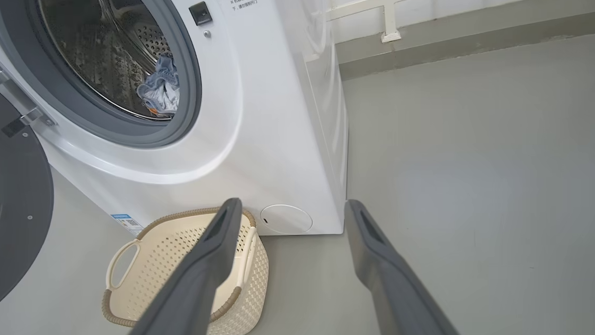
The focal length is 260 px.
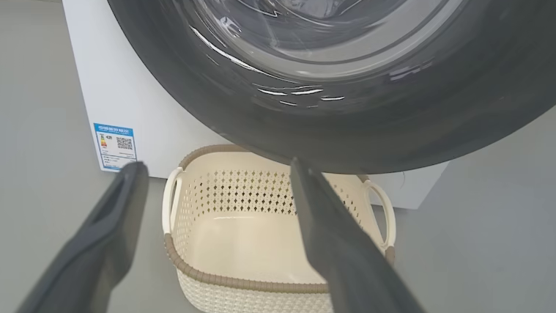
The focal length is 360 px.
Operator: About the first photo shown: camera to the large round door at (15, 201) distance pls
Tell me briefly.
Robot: Around 39.4 cm.
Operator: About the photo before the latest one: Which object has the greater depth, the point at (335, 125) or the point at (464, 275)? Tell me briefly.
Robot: The point at (335, 125), it's more distant.
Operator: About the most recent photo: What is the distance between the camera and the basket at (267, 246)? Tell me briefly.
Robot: I'd estimate 60.5 cm.
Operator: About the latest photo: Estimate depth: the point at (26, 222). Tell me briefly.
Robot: The camera is 55.0 cm from the point at (26, 222).
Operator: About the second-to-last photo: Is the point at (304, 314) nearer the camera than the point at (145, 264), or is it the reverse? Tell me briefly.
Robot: The point at (304, 314) sits closer.
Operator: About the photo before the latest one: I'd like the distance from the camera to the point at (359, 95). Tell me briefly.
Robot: Looks like 98.5 cm.
